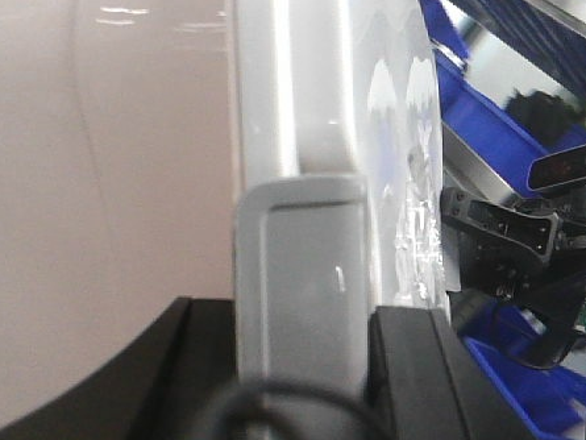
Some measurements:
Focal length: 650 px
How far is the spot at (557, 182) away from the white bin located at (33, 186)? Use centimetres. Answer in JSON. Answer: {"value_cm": 38.0}
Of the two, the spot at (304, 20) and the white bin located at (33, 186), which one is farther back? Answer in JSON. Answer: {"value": "white bin located at (33, 186)"}
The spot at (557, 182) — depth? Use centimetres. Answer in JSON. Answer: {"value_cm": 45.2}
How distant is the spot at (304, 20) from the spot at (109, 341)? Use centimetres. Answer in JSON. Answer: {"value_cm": 10.4}
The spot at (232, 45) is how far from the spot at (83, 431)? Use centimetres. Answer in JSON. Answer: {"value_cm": 5.9}
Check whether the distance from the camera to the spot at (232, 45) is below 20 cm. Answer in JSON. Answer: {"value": true}
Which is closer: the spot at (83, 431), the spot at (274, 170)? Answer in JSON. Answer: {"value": "spot at (83, 431)"}
